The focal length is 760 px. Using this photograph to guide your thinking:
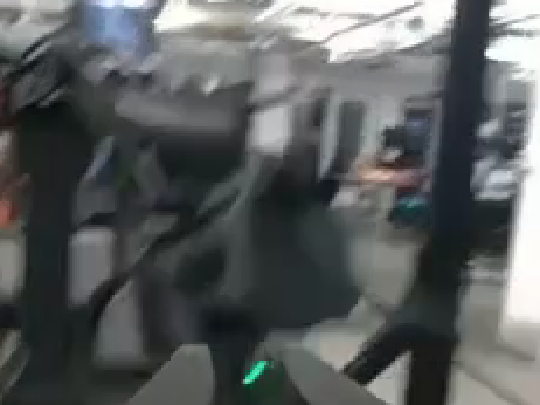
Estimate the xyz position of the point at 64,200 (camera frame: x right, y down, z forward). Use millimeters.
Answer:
(-171, -2, 611)

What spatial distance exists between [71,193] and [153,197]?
0.25 meters

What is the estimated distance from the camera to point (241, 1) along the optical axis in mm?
4719

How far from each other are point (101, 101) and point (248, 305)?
0.690 feet

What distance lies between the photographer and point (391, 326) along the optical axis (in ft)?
2.30

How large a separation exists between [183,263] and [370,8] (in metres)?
4.65

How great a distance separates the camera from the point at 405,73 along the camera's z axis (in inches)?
191.37

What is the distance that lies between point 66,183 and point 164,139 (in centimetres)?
24.1

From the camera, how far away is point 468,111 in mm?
677

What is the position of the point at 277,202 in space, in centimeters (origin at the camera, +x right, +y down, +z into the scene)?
(0.2, 0.0, 33.0)

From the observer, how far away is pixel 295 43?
4784 millimetres

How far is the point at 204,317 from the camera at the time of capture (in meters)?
0.35

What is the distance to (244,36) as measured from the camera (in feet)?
15.57

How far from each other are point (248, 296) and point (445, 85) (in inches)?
16.45

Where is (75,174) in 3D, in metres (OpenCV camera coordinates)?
(-0.160, -0.023, 0.610)

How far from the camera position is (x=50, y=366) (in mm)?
625

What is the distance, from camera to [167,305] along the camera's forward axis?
370mm
